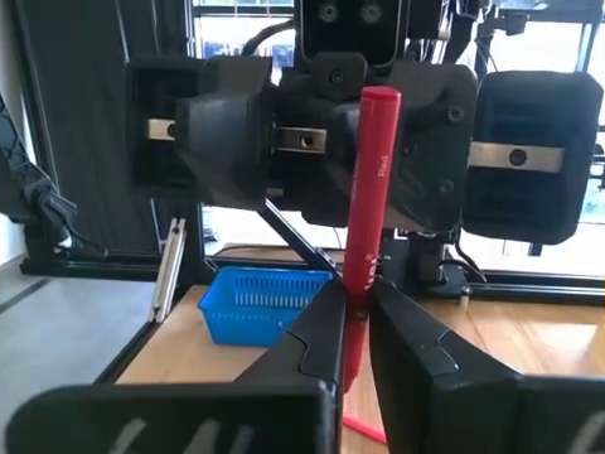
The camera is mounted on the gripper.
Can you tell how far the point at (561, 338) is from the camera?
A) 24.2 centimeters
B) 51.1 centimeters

B) 51.1 centimeters

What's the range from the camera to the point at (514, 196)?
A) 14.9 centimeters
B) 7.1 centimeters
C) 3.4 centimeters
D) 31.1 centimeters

A) 14.9 centimeters

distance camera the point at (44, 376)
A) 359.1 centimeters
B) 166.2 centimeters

B) 166.2 centimeters

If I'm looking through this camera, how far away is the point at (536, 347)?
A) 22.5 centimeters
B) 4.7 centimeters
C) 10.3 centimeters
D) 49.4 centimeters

D) 49.4 centimeters

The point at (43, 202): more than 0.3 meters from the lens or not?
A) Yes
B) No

A) Yes

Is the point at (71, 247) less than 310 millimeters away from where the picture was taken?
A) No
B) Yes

A) No

